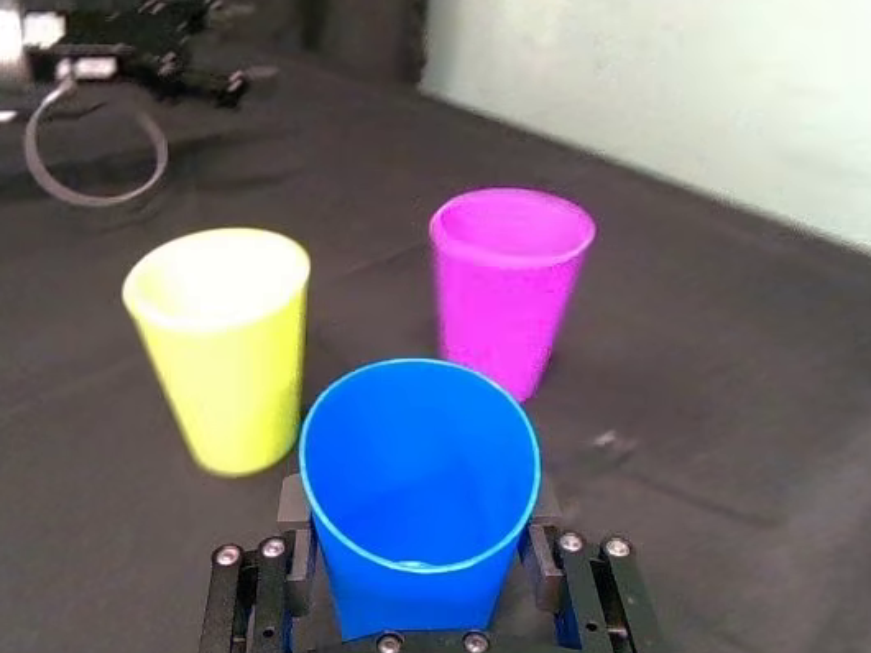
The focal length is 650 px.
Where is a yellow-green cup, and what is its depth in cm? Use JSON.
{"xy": [222, 346], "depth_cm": 21.0}
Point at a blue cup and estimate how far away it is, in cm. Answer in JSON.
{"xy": [418, 451], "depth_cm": 19.0}
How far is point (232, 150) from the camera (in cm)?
55.0
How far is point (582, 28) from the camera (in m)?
0.811
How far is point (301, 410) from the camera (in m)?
0.291
